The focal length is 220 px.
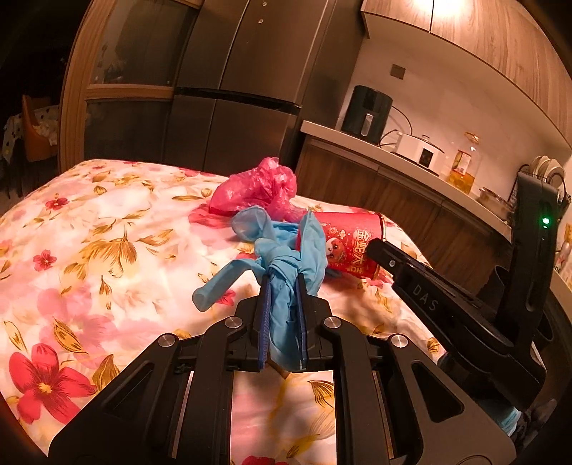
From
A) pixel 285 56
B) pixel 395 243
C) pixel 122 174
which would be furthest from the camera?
pixel 285 56

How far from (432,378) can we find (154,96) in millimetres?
1315

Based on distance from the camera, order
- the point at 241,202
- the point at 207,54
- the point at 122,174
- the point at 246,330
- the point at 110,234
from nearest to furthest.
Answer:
1. the point at 246,330
2. the point at 110,234
3. the point at 241,202
4. the point at 122,174
5. the point at 207,54

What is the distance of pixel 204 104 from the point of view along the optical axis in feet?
2.75

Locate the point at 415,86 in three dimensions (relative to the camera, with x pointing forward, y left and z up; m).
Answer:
(0.960, -0.824, 0.887)

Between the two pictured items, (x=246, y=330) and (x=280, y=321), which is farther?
(x=280, y=321)

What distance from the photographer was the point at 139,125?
89.0cm

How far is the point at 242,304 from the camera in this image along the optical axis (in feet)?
0.31

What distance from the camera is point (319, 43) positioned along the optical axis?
594 millimetres

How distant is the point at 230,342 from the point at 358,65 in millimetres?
1559

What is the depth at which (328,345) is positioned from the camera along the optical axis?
0.234 feet

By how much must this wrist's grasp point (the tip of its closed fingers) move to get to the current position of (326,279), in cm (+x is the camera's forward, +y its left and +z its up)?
(9.9, -4.7, -2.2)

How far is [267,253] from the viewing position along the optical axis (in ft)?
0.43

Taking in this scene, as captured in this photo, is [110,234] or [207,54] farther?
[207,54]

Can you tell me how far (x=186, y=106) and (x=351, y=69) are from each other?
97.7cm

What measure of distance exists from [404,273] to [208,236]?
0.20 meters

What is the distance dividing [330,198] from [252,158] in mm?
362

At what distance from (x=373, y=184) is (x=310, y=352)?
0.83 m

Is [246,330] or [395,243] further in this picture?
[395,243]

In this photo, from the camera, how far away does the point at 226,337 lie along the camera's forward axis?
0.228 feet

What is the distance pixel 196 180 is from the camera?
36.6 cm

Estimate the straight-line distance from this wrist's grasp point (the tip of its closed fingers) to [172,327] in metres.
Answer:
0.09

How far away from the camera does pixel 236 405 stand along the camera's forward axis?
0.10 meters

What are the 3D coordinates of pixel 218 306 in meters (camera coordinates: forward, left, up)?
(0.161, 0.052, -0.062)

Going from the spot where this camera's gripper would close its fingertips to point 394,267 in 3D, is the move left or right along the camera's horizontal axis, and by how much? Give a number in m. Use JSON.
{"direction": "right", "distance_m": 0.084}

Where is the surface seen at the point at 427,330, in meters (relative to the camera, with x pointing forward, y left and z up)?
(0.196, -0.171, -0.122)

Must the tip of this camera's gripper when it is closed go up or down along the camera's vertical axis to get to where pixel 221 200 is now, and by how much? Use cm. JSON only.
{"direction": "up", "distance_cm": 7.0}
